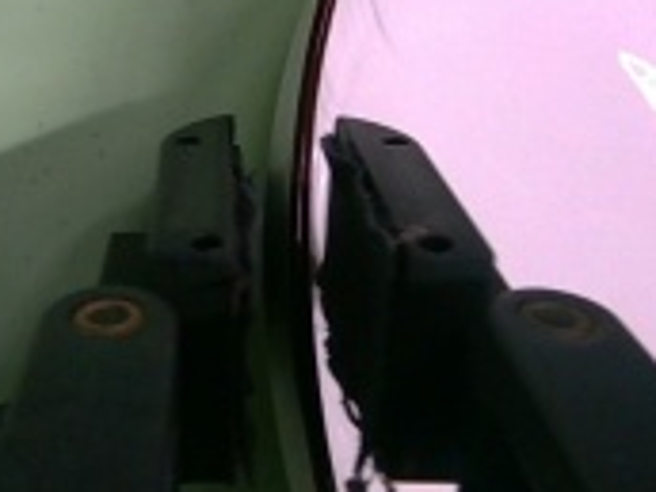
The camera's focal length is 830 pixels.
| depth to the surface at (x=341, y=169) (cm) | 9.1 |
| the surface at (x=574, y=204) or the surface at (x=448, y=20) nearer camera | surface at (x=448, y=20) |
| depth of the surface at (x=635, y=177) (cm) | 17.1 |
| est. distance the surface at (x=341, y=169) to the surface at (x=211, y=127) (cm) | 2.4 |
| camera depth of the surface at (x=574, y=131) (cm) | 15.7 |
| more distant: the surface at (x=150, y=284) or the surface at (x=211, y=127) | surface at (x=211, y=127) |
